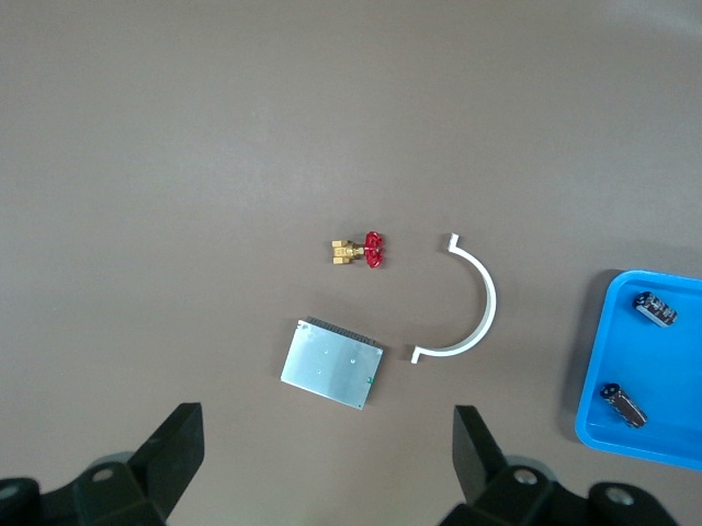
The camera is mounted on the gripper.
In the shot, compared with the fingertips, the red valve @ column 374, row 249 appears higher.
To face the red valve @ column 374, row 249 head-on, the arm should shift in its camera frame up.
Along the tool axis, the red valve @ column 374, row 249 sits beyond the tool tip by 0.436 meters.
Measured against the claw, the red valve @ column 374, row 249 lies right.
